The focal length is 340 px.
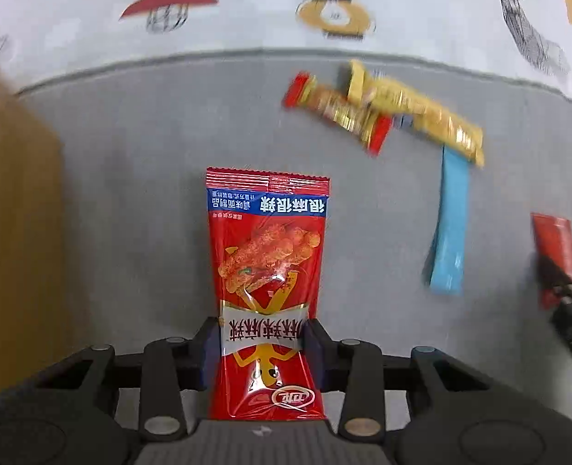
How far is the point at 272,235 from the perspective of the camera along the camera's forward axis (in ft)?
0.513

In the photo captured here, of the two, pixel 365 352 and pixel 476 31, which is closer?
pixel 365 352

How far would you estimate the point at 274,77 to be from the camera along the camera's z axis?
0.717 feet

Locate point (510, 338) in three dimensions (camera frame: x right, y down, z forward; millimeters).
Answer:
(161, 73, 197)

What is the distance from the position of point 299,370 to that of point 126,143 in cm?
16.8

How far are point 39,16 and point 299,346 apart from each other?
34.2cm

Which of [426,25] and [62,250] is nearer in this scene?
[62,250]

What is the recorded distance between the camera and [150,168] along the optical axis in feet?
0.637

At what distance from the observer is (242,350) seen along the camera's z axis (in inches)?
5.65

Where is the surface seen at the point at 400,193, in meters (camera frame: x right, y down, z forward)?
(0.073, -0.025, 0.210)

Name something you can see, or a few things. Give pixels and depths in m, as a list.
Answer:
- patterned cloth (255, 6): 0.228 m
- grey cloth (145, 194): 0.190 m
- red spicy-strip packet (269, 267): 0.153 m

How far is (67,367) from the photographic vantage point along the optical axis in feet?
0.238

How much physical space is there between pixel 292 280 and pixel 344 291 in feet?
0.159

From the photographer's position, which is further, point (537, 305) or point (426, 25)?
point (426, 25)

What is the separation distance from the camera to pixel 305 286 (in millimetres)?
156

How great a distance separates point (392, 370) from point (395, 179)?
0.146m

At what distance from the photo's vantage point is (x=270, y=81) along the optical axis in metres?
0.217

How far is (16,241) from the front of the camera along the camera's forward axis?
0.126 meters
